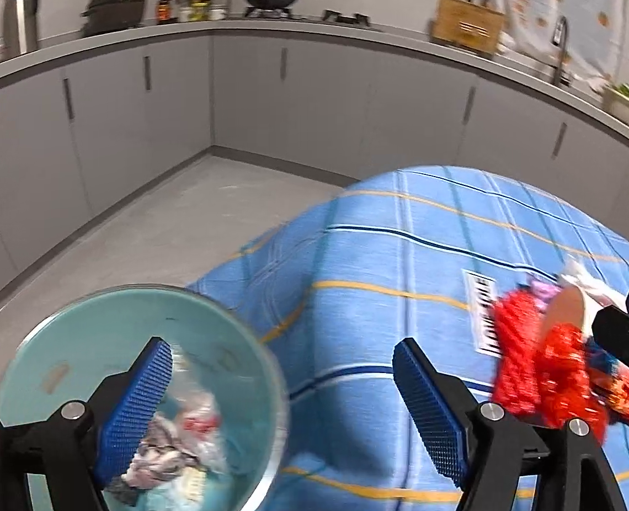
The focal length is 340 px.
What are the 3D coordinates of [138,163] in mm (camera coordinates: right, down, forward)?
(-752, -400, 1287)

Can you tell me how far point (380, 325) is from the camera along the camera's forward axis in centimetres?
23.7

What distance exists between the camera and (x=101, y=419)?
0.062 meters

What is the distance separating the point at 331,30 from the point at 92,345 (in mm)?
1412

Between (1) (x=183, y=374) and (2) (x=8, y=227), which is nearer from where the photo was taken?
(1) (x=183, y=374)

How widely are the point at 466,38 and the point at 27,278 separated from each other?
223.3cm

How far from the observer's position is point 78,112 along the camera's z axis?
88.6 cm

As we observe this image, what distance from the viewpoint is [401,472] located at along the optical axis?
0.149 metres

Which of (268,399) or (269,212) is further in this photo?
(269,212)

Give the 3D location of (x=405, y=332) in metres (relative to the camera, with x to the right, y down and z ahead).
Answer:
(0.065, 0.054, 0.233)

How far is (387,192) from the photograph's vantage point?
15.41 inches

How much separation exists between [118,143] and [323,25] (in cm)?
97.1

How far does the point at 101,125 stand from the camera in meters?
1.014

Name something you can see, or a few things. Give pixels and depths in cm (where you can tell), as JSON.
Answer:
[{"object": "thermos", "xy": [19, 17]}, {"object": "red net", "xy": [517, 351]}, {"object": "clear plastic bag", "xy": [192, 420]}, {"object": "blue checked cloth", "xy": [389, 245], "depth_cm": 31.4}, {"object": "teal trash bin", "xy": [59, 334], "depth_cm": 22.1}]

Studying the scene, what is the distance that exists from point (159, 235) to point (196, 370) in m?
1.081

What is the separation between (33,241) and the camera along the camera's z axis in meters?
0.885

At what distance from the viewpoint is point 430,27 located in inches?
57.98

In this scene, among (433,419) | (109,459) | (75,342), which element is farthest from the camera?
(75,342)
